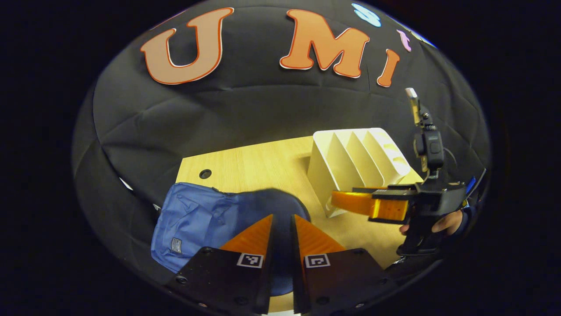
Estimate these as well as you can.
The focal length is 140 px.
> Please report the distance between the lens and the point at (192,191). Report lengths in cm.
34.0 cm
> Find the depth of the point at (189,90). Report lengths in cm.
34.9 cm
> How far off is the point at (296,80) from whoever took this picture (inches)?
16.9 in
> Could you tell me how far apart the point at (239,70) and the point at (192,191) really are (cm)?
44.5 cm
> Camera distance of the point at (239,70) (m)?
0.347 m
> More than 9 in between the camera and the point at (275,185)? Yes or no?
yes
